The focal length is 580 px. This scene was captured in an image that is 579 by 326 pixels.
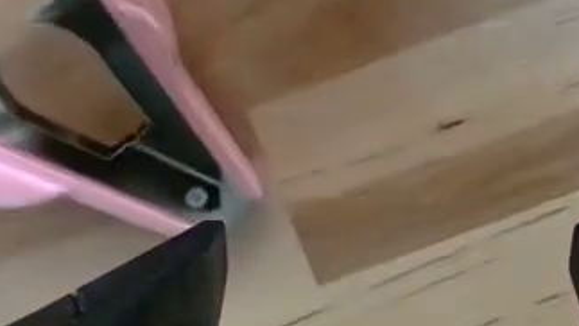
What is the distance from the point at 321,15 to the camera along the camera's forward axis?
12.7 centimetres

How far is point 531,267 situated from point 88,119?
0.366ft

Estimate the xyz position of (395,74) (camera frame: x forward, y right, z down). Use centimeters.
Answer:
(13.0, 2.4, -2.0)

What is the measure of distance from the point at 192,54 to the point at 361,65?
0.123 ft

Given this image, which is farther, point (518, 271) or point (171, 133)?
point (518, 271)

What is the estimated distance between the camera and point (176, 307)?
0.275 feet

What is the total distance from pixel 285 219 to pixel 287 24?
0.045 meters

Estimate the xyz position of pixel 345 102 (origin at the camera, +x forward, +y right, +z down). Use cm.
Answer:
(13.2, 1.3, -1.4)

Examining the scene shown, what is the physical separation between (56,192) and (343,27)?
0.068 metres

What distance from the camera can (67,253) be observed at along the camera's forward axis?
14.3cm

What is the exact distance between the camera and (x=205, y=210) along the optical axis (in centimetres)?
12.9

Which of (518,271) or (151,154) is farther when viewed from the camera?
(518,271)

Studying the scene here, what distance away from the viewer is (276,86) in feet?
0.431

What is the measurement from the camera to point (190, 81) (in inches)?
4.76

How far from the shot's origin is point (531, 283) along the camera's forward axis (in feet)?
0.466

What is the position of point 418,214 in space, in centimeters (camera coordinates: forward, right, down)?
(13.8, 3.1, 1.2)

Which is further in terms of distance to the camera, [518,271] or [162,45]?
[518,271]

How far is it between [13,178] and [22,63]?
3.1 centimetres

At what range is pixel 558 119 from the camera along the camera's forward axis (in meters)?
0.131

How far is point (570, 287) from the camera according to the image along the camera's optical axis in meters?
0.142
